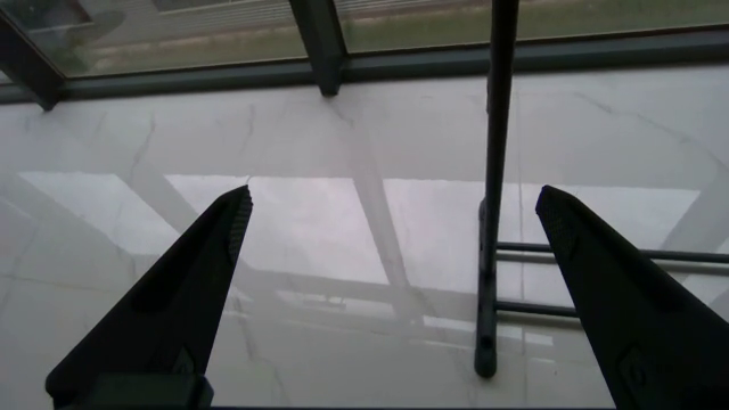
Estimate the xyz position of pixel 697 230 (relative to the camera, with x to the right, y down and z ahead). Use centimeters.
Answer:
(71.6, 4.8, 78.4)

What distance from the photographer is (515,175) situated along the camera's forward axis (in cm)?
96.9

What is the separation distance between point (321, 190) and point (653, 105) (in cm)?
95.1

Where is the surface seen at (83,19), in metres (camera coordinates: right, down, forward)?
(-1.138, -0.771, 1.502)

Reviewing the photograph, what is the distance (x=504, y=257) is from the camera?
841 millimetres

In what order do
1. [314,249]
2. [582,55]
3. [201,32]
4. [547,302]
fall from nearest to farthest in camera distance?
[547,302] < [314,249] < [582,55] < [201,32]

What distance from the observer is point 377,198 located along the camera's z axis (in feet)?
3.339

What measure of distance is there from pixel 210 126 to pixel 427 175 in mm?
840

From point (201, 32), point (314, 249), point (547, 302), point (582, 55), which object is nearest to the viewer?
point (547, 302)

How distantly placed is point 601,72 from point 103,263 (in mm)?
1594

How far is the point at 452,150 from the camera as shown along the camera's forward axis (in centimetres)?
106.8

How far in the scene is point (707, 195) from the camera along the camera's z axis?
827 mm

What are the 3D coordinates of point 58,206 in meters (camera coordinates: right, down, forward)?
(-1.043, -0.004, 1.264)

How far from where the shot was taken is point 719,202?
0.812 m

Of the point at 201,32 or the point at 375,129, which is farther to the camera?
the point at 201,32

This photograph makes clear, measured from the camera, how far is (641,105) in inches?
40.19

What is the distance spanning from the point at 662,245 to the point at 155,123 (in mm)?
1644

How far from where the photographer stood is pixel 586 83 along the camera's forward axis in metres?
1.117

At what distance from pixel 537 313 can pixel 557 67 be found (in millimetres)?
825

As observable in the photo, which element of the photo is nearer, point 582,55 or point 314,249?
point 314,249

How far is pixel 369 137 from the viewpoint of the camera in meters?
1.171

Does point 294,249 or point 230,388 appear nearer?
point 230,388

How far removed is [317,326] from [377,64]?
91.6 cm
